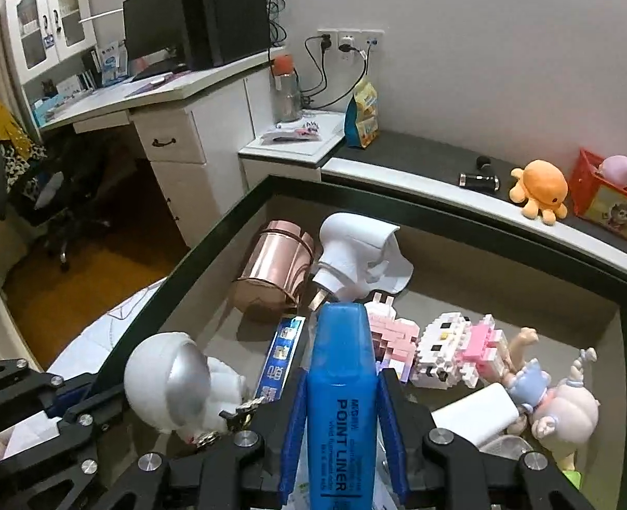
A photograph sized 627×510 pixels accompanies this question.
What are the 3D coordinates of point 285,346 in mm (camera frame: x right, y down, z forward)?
(-15, 49, 169)

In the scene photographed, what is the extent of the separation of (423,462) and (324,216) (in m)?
0.18

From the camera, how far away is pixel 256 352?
190 millimetres

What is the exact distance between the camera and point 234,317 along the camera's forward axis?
0.21m

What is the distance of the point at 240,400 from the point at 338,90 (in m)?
1.17

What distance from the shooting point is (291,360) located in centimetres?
16.3

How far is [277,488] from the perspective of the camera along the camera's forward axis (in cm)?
5.7

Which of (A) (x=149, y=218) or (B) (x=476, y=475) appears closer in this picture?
(B) (x=476, y=475)

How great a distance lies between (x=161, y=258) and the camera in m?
1.34

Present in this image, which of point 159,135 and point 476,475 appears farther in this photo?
point 159,135

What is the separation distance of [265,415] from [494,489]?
6.6 cm

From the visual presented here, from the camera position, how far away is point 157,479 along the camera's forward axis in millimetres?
53

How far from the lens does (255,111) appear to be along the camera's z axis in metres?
1.03

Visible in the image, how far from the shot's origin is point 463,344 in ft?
0.47

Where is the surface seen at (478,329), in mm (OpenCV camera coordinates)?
(84, 36, 146)

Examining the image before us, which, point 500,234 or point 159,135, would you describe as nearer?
point 500,234

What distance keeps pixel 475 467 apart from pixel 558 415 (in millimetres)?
103

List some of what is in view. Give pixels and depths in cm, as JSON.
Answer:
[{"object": "blue highlighter", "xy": [342, 436], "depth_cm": 8.9}]
